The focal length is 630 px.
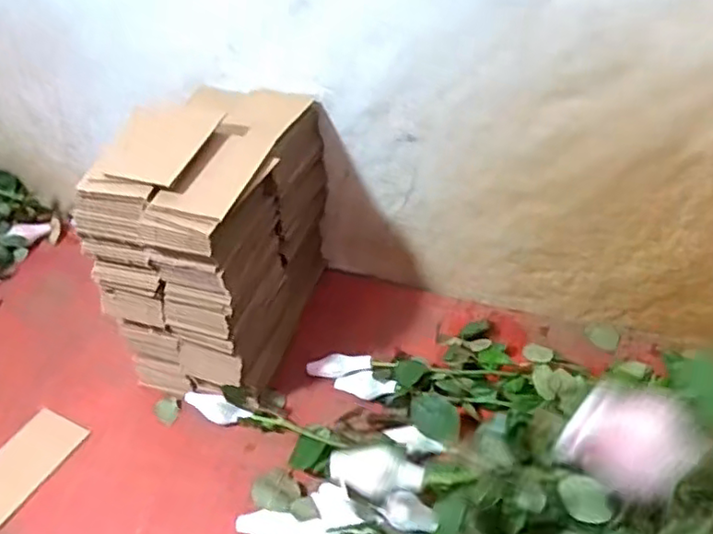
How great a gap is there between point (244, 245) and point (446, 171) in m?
0.29

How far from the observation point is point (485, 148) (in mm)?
781

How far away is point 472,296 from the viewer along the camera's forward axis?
35.98 inches

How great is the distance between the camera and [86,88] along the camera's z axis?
3.034ft

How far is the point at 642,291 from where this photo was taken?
32.21 inches

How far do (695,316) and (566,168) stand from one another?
270 millimetres

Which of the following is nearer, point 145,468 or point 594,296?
point 145,468

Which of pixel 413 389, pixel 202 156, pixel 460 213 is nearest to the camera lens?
pixel 202 156

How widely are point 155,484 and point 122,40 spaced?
57.4cm

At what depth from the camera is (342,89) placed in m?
0.79

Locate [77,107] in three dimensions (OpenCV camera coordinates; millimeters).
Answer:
(-419, -240, 951)

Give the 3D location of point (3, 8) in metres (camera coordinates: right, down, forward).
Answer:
(-0.459, -0.336, 0.822)

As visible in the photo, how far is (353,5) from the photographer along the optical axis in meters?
0.72

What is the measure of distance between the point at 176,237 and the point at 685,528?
524 millimetres

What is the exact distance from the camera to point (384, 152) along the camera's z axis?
0.82 metres

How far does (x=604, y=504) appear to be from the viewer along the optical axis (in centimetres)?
50.7

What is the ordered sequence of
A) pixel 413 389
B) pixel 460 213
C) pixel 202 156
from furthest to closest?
pixel 460 213 → pixel 413 389 → pixel 202 156

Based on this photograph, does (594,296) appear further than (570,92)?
Yes

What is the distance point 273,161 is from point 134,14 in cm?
30.6

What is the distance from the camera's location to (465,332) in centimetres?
85.9

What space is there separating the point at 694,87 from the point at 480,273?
0.36m

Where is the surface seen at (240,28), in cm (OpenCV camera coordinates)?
(-14.2, -29.3, 77.5)

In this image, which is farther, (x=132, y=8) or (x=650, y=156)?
(x=132, y=8)
